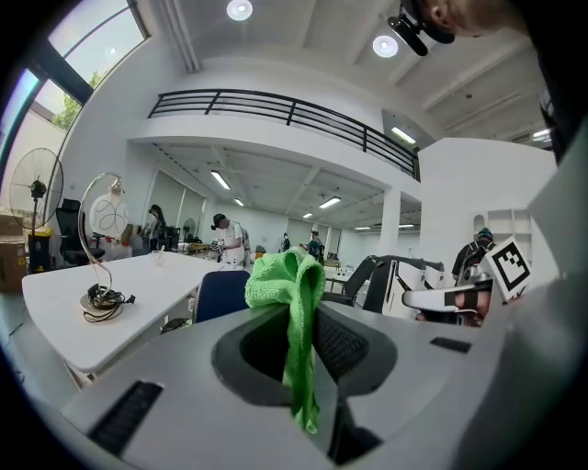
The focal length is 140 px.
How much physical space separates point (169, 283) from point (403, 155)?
175.16 inches

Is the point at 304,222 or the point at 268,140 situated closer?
the point at 268,140

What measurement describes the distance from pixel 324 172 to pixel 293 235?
138.21 inches

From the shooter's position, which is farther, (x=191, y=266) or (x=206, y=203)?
(x=206, y=203)

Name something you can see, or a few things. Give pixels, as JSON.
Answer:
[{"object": "green microfibre cloth", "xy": [292, 298]}]

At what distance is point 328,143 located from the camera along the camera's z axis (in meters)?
2.060

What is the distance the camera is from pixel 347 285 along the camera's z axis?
60.33 inches

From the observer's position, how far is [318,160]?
2.061m

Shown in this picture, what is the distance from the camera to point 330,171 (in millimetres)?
2835

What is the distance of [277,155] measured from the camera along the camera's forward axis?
2556mm

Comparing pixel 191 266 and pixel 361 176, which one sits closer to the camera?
pixel 191 266

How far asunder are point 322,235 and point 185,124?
565.4 cm

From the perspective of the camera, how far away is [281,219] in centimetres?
604.3

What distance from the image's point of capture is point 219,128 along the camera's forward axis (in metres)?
1.736

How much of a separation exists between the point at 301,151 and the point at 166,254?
2.162 m

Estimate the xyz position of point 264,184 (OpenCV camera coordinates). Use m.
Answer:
(-0.994, -1.588, 4.177)

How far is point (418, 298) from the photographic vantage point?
0.458ft

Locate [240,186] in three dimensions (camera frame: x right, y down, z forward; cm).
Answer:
(-191.2, -164.4, 447.1)
